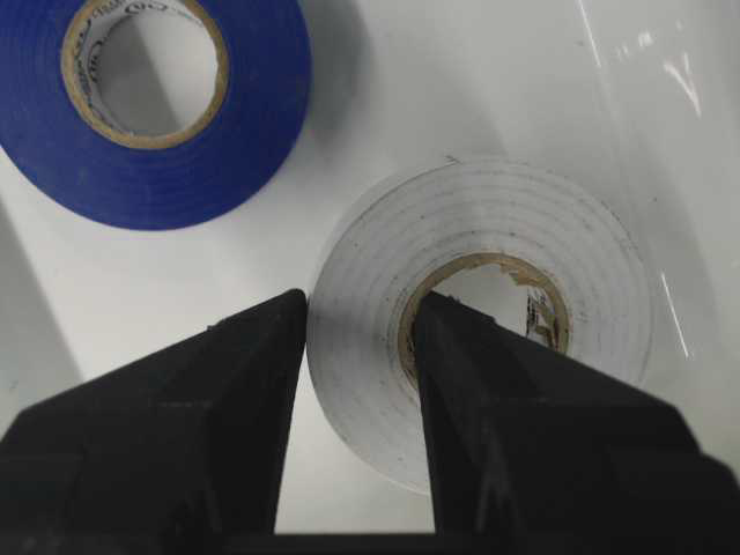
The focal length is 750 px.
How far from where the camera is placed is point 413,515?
0.207m

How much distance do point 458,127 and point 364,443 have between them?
0.088m

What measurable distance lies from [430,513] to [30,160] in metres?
0.136

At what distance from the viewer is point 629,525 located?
2.87 inches

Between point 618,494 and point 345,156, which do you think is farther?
point 345,156

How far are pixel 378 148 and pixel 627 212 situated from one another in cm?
7.0

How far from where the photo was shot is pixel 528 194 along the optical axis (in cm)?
14.5

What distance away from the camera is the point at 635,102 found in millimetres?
195

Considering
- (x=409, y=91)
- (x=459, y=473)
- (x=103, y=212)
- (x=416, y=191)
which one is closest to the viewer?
(x=459, y=473)

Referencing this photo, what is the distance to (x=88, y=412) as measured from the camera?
0.289ft

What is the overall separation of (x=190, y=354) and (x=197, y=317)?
3.39 inches

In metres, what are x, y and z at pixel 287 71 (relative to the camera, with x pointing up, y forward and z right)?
(0.049, 0.169, -0.018)

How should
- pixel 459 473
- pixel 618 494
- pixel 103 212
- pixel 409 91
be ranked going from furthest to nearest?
pixel 409 91
pixel 103 212
pixel 459 473
pixel 618 494

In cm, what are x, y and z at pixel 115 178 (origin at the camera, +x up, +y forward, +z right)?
(2.5, 16.9, -5.7)

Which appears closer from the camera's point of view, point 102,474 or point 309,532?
point 102,474

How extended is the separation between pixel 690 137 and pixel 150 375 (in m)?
0.151

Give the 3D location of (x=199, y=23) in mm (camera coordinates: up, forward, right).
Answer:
(61, 171, -38)

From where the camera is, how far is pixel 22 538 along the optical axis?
78 mm

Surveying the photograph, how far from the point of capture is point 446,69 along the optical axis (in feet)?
0.633

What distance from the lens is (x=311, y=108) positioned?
0.625 ft

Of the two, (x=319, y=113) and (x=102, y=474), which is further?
(x=319, y=113)

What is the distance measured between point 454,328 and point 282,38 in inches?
3.31

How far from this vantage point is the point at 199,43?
175mm
